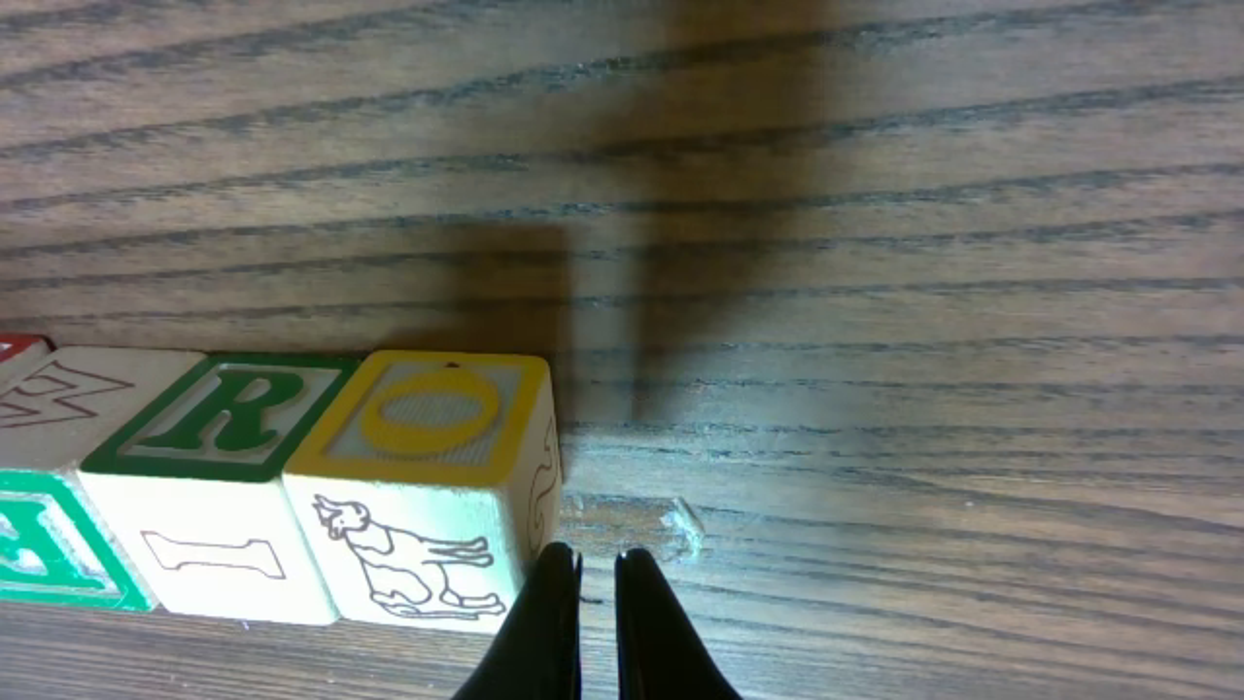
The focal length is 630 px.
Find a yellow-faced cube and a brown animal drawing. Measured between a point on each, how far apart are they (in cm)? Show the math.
Yellow-faced cube: pixel (420, 477), depth ~ 8.1 cm
Brown animal drawing: pixel (403, 560), depth ~ 8.7 cm
Difference across the image ~ 1.4 cm
Depth difference = 8.7 - 8.1 = 0.6 cm
Straight-line distance = sqrt(difference across the image**2 + depth difference**2) = sqrt(1.4**2 + 0.6**2) = 1.5 cm
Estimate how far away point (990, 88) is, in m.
0.074
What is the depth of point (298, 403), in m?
0.095
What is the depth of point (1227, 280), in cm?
8.3
